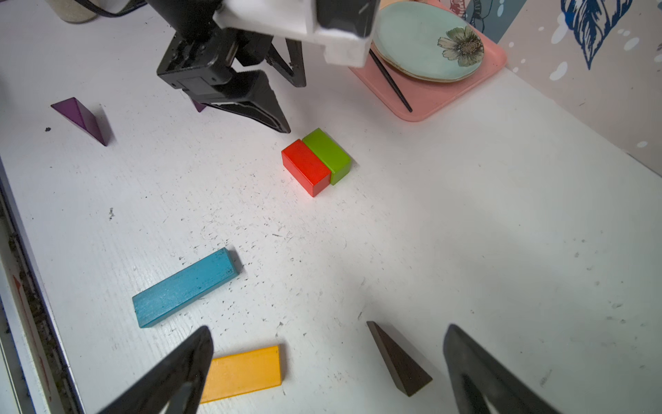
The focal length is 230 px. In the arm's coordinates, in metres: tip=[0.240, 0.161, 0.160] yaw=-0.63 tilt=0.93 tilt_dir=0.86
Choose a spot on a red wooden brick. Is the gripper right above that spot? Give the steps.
Red wooden brick: at (302, 163)
Where the gripper would land: (315, 331)
Gap right in the image ~ -0.022 m
Gap up in the image ~ 0.166 m
Image right, in the arm's axes = (cos(yaw), sin(yaw)) = (cos(-0.63), sin(-0.63)) = (0.808, -0.589)
Image up, in the arm's axes = (-sin(yaw), cos(yaw)) = (0.589, 0.808)
Move = gap right * image right + gap up * image up = -0.022 * (0.808, -0.589) + 0.166 * (0.589, 0.808) = (0.080, 0.147) m
New position = tip + move = (0.240, 0.161) + (0.080, 0.147) = (0.320, 0.308) m
Distance to move = sqrt(0.080**2 + 0.147**2) = 0.167 m
Lined up (within 0.02 m)? 0.167 >= 0.02, so no
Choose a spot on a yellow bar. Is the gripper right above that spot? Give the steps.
Yellow bar: at (244, 373)
Where the gripper would land: (315, 331)
Gap right in the image ~ -0.061 m
Gap up in the image ~ -0.031 m
Image right, in the arm's axes = (cos(yaw), sin(yaw)) = (cos(-0.63), sin(-0.63)) = (0.808, -0.589)
Image up, in the arm's axes = (-sin(yaw), cos(yaw)) = (0.589, 0.808)
Move = gap right * image right + gap up * image up = -0.061 * (0.808, -0.589) + (-0.031) * (0.589, 0.808) = (-0.068, 0.011) m
New position = tip + move = (0.240, 0.161) + (-0.068, 0.011) = (0.172, 0.172) m
Distance to move = sqrt((-0.068)**2 + 0.011**2) = 0.069 m
Lined up (within 0.02 m)? 0.069 >= 0.02, so no
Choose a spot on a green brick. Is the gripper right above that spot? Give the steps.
Green brick: at (325, 148)
Where the gripper would land: (315, 331)
Gap right in the image ~ 0.005 m
Gap up in the image ~ 0.185 m
Image right, in the arm's axes = (cos(yaw), sin(yaw)) = (cos(-0.63), sin(-0.63)) = (0.808, -0.589)
Image up, in the arm's axes = (-sin(yaw), cos(yaw)) = (0.589, 0.808)
Move = gap right * image right + gap up * image up = 0.005 * (0.808, -0.589) + 0.185 * (0.589, 0.808) = (0.113, 0.147) m
New position = tip + move = (0.240, 0.161) + (0.113, 0.147) = (0.353, 0.308) m
Distance to move = sqrt(0.113**2 + 0.147**2) = 0.185 m
Lined up (within 0.02 m)? 0.185 >= 0.02, so no
